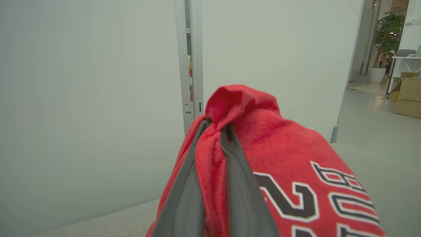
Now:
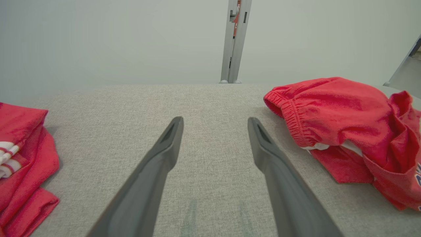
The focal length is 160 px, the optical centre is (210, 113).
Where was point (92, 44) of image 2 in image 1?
[33, 163]
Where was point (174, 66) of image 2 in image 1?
[134, 165]
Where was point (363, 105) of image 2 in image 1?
out of view
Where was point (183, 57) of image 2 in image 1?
[143, 154]
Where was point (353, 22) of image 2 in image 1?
[292, 91]
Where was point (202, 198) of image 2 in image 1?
out of view
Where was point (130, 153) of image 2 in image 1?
out of view
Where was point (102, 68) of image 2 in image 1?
[46, 185]
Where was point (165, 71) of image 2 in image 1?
[125, 172]
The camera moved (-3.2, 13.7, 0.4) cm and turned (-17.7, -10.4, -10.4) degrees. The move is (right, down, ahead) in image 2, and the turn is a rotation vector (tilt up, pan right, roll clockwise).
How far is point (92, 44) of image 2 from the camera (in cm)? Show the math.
In image 1: (33, 163)
Lens distortion: too large to triangulate
Depth ≈ 51.6 cm
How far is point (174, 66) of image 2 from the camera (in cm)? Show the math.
In image 1: (134, 165)
Lens distortion: small
With the camera's turn undone = (134, 165) rotated by (17.7, 10.4, 10.4) degrees = (166, 102)
Parallax in y = 102 − 66 = 36 px
Pixels from centre = 102 − 113 = -11 px
Depth = (focal length × move down − pixels from centre × move ahead) / parallax = (160 × 13.7 − (-11) × 0.4) / 36 = (2192 − (-4.4)) / 36 = 2196.4 / 36 = 61.0 cm
